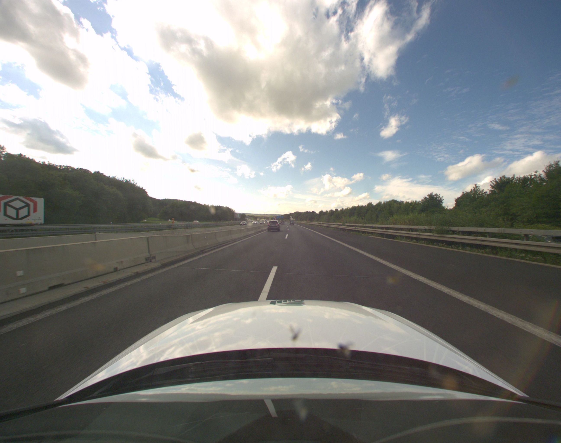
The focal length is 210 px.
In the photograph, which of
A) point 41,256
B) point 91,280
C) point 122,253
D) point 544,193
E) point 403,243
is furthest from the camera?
point 544,193

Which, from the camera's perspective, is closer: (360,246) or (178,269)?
(178,269)

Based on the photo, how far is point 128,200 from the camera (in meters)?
71.1

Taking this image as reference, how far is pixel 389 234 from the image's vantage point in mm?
17485

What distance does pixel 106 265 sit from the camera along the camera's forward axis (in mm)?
5866

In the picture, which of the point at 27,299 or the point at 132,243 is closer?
the point at 27,299

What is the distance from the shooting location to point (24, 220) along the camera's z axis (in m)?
20.8

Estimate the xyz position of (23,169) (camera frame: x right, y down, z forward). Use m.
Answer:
(-44.39, -8.53, 35.74)

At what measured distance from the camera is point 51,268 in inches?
180

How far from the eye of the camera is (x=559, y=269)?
236 inches

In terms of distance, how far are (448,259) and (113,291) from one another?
1045 centimetres

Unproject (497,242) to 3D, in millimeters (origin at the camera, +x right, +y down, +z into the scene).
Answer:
(8542, 864, 8415)

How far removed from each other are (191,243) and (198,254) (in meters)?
1.29

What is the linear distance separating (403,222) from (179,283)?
15.3m

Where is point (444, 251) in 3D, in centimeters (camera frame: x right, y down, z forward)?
(731, 143, 962)

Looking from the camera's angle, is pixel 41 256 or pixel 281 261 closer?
pixel 41 256

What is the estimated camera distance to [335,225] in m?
37.2

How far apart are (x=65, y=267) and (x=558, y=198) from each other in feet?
132

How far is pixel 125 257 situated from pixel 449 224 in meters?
14.4

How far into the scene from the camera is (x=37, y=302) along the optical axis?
3908mm

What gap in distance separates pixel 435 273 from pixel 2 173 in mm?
56321

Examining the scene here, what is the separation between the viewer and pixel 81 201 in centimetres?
4402

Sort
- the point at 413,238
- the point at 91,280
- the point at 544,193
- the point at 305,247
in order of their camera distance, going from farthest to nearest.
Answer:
the point at 544,193 → the point at 413,238 → the point at 305,247 → the point at 91,280
